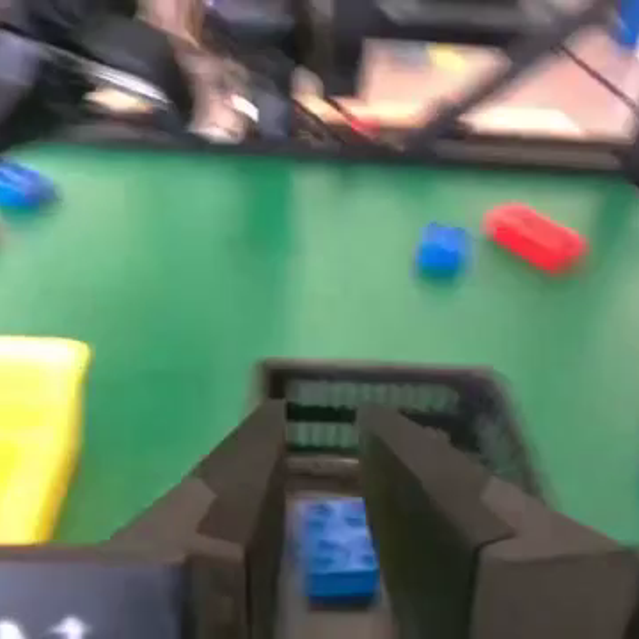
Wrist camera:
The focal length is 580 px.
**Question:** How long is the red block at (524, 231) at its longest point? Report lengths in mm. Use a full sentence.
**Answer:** The estimated length of the red block at (524, 231) is 76 mm.

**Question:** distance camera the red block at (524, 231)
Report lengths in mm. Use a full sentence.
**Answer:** The estimated depth of the red block at (524, 231) from the camera is 440 mm.

